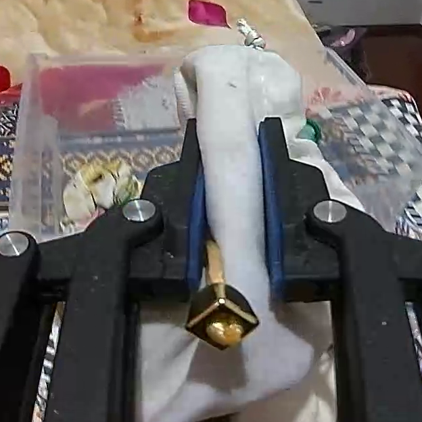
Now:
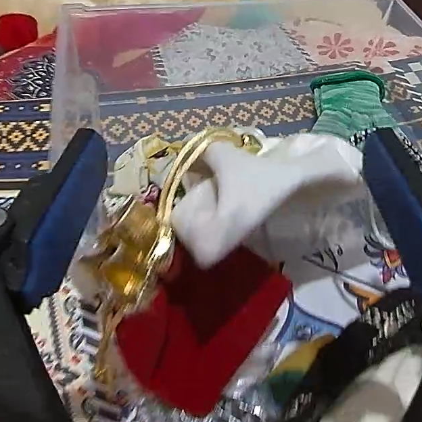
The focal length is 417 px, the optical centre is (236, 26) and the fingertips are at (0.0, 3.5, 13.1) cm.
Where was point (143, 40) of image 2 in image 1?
[105, 91]
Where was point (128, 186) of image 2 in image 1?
[78, 210]
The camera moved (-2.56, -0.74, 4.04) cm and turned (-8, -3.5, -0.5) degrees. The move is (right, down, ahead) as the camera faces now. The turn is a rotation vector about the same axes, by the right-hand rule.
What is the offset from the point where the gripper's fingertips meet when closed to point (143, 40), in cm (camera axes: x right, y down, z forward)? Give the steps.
Match in image 1: (105, 91)
Lens distortion: too large to triangulate
Depth: about 27.8 cm
Right of the camera = (x - centre x) * depth / focal length = (143 - 236) * 27.8 / 417 = -6.2 cm
Down from the camera = (y - centre y) * depth / focal length = (40 - 26) * 27.8 / 417 = 0.9 cm
From the fingertips = (right, down, depth) - fingertips = (-6.2, 0.9, 27.8) - (0.0, 3.5, 13.1) = (-6.2, -2.6, 14.7) cm
Would closing now pinch that exact spot? no
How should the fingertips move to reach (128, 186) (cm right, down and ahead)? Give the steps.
Match in image 1: (78, 210)
Lens distortion: too large to triangulate
Depth: about 20.4 cm
Right of the camera: about -5.7 cm
Down from the camera: about 8.5 cm
From the fingertips = (right, down, depth) - fingertips = (-5.7, 8.5, 20.4) - (0.0, 3.5, 13.1) = (-5.7, 5.0, 7.3) cm
Would closing now pinch that exact spot? no
